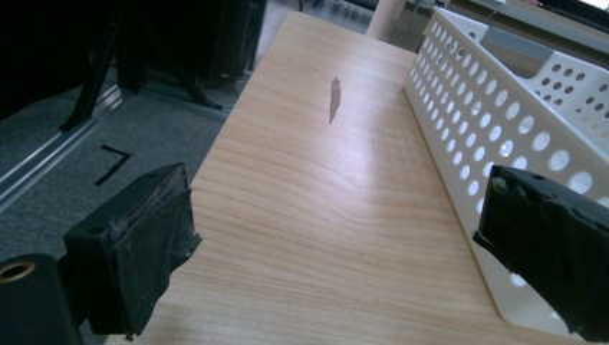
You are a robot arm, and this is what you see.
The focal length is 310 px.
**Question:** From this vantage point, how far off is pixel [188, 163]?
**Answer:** approximately 39.6 inches

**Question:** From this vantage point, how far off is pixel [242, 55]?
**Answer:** approximately 52.8 inches

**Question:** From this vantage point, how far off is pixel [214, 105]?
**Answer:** approximately 49.4 inches

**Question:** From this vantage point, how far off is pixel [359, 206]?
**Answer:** approximately 7.2 inches

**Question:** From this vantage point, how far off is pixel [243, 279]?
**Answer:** approximately 5.0 inches

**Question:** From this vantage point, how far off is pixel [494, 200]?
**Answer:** approximately 3.5 inches

